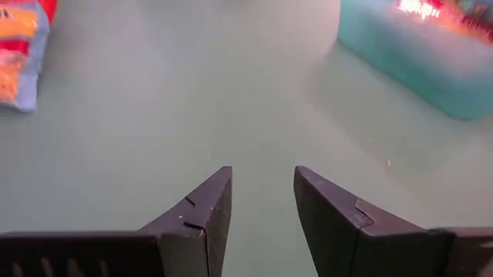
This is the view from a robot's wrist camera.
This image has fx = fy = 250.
vertical gripper-frame offset to the multicoloured Maruchan noodle packet at x=25, y=18 (meters)? Tell me briefly.
=> Moving 0.082 meters up aligns it.
How far above or below the gripper's pointing line is the teal bin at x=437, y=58 in the wrist camera image (meters)? Tell me briefly.
=> Offset is 0.045 meters up.
Side offset from my fingertips to the teal bin (meters)? Tell me briefly.
=> 0.154 meters right.
Would the hand remain short of the multicoloured Maruchan noodle packet at x=25, y=18 following a 0.3 meters forward move along its axis?
=> No.
Operator check: the multicoloured Maruchan noodle packet at x=25, y=18 left or right of TCP? Tell me briefly.
=> Should be left.
Measured only along the gripper's pointing direction, how far away from the fingertips is the teal bin (meters)? Tell me briefly.
=> Roughly 0.130 meters.
